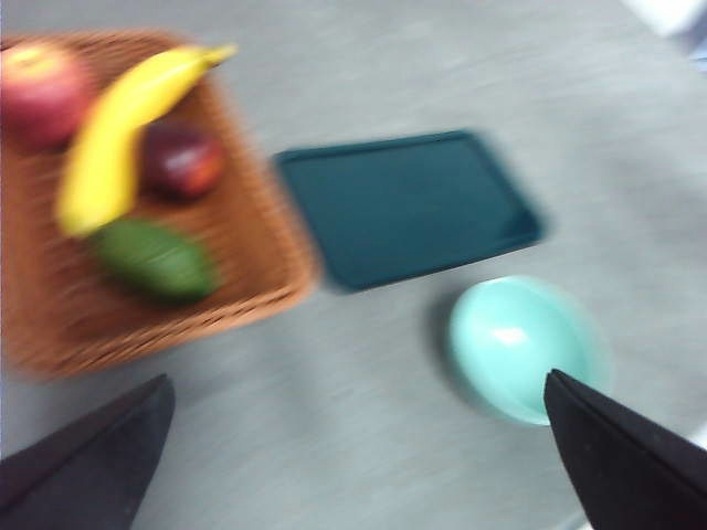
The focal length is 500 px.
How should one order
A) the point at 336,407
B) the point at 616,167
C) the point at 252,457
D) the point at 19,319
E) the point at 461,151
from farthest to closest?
1. the point at 616,167
2. the point at 461,151
3. the point at 336,407
4. the point at 252,457
5. the point at 19,319

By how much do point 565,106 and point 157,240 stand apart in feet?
1.883

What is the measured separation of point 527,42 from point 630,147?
0.725ft

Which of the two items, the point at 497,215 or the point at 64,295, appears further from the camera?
the point at 497,215

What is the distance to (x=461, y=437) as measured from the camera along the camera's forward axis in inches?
15.39

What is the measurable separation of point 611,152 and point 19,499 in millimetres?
714

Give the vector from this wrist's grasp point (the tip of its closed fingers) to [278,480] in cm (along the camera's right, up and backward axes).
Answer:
(-5.7, -11.5, -21.4)

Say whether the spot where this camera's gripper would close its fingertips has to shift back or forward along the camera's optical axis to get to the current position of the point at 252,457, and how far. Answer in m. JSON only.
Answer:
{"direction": "forward", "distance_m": 0.217}

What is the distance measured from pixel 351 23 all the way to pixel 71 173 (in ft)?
1.382

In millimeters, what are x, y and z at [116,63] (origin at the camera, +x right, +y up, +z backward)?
(-212, 175, -437)

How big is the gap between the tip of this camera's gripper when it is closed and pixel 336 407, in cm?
26.4

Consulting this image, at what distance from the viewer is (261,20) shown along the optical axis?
59.7cm

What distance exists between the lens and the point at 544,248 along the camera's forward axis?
1.725 feet

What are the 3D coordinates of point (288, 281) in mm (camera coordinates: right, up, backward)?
(-53, -11, -362)

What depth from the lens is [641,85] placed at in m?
0.779

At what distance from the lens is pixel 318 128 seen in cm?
52.6

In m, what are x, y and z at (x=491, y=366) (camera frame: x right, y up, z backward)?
(0.111, -0.086, -0.430)

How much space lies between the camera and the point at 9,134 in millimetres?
388

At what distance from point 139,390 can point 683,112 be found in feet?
2.936

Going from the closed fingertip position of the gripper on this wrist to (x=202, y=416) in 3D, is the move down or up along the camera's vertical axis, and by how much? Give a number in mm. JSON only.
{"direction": "down", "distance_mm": 74}

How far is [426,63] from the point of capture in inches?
25.43

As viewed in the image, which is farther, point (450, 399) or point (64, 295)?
point (450, 399)

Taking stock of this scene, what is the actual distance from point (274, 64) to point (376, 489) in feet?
1.468

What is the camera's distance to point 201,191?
1.304 ft

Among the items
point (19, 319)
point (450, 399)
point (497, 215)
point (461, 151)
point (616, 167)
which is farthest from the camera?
point (616, 167)

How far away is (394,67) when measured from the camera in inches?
24.48

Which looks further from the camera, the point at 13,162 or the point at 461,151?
the point at 461,151
